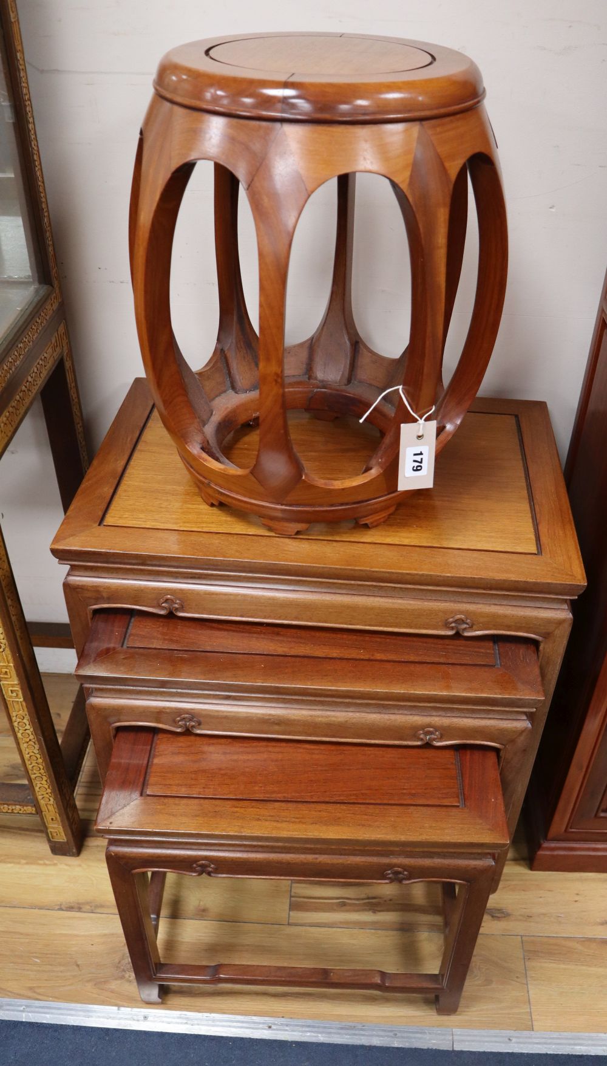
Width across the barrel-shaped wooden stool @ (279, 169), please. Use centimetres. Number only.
29.3
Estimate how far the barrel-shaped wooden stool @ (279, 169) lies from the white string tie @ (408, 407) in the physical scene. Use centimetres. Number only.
22.6
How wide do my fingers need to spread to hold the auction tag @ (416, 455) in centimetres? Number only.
2.9
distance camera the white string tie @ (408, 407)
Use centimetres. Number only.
102.6
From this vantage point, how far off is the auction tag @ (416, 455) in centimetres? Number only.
105.0
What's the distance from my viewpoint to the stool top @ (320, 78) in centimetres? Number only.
90.6
